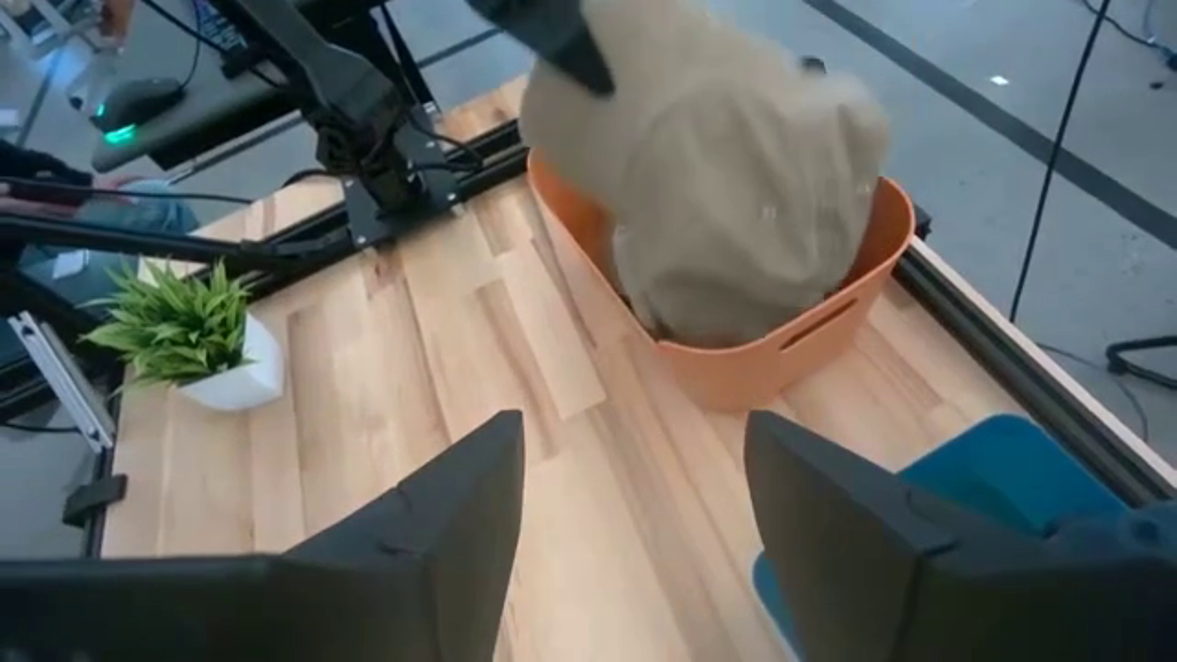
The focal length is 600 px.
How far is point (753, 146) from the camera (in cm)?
32.7
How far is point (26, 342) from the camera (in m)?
0.583
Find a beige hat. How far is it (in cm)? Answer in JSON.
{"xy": [729, 153], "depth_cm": 33.1}
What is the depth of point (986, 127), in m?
1.562
